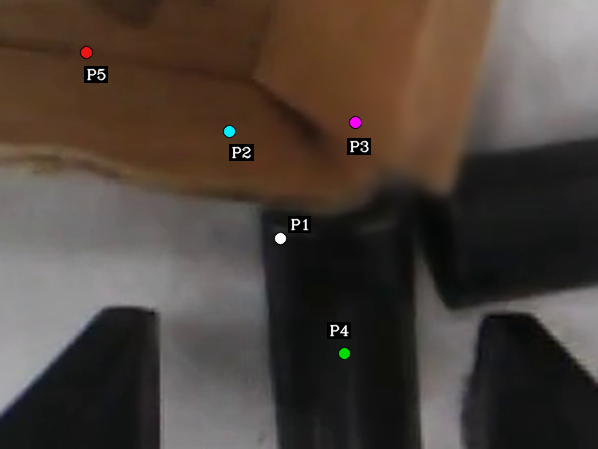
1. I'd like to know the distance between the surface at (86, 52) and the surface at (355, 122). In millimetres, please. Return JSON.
{"estimate_mm": 39}
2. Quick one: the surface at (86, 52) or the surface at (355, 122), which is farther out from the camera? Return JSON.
{"estimate": "surface at (86, 52)"}
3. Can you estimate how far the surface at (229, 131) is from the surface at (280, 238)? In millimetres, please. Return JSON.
{"estimate_mm": 18}
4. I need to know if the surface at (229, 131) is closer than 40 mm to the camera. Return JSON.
{"estimate": false}
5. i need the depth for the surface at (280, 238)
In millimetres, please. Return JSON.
{"estimate_mm": 118}
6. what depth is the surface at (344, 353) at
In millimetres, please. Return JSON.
{"estimate_mm": 123}
